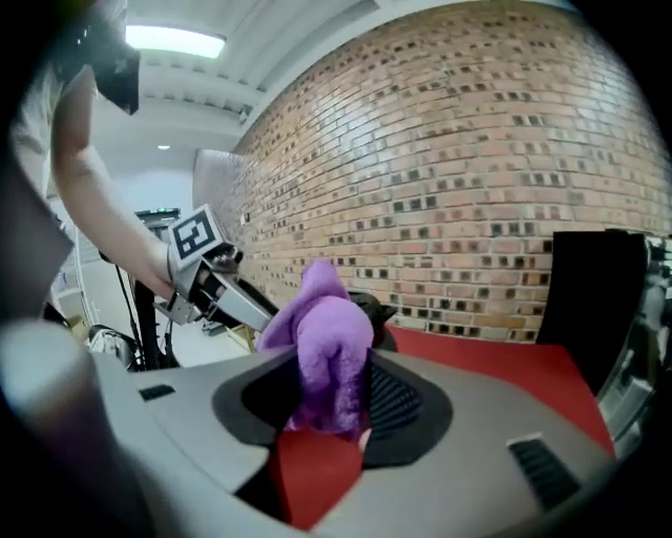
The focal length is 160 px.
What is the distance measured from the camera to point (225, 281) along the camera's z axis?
0.17 meters

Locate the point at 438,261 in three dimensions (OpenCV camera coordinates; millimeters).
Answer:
(425, -22, 577)

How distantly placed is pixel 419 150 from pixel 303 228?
2.566ft

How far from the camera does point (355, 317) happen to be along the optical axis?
106 mm

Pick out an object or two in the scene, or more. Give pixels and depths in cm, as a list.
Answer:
- purple cloth [328, 337]: 9.0 cm

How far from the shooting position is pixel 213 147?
1505 mm

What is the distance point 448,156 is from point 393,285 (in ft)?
1.98

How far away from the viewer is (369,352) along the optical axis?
99mm

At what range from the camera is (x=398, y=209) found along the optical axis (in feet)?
2.10

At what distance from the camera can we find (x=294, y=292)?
122.4cm

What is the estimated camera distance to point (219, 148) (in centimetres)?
156.7

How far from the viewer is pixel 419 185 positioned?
1.844 feet

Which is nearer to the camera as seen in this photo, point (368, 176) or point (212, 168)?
point (368, 176)

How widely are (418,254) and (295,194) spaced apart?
2.828 ft

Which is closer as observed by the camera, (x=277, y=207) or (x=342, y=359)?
(x=342, y=359)

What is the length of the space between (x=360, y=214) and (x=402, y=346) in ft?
1.98

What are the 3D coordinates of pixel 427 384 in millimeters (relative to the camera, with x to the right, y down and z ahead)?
(40, 50, 52)

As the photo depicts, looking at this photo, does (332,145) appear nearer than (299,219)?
Yes
